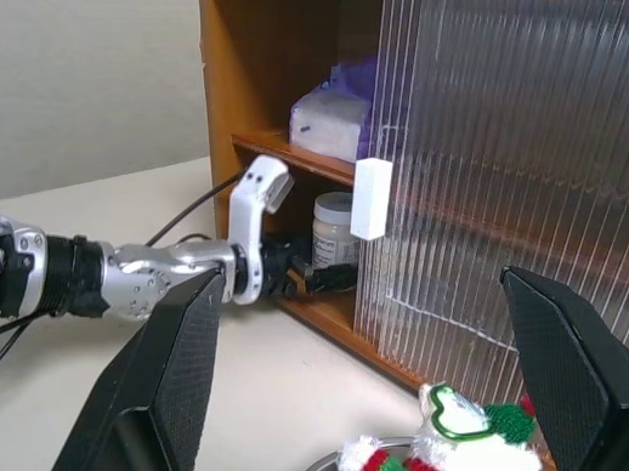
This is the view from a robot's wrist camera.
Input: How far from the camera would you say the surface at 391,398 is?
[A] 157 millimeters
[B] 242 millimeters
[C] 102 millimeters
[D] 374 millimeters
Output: [D]
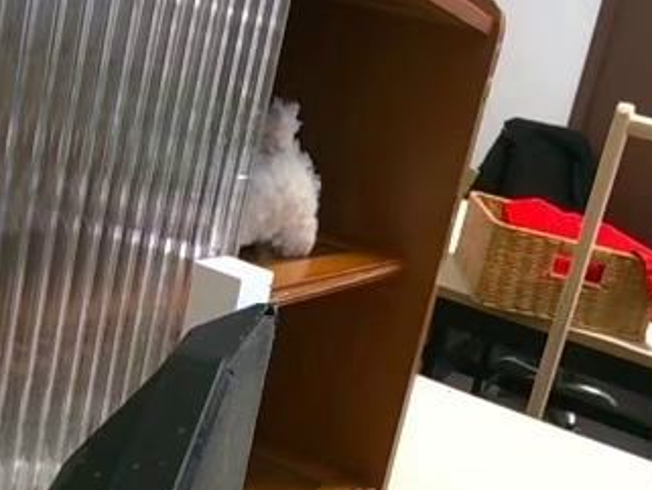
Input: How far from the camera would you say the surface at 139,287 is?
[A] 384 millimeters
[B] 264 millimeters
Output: [B]
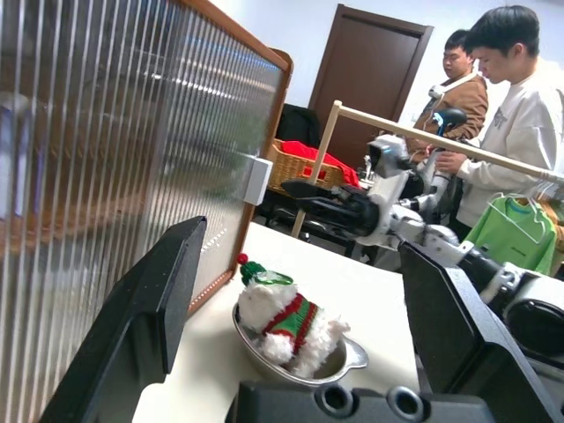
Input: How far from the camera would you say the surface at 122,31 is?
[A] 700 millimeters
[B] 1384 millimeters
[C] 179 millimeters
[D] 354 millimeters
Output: [C]
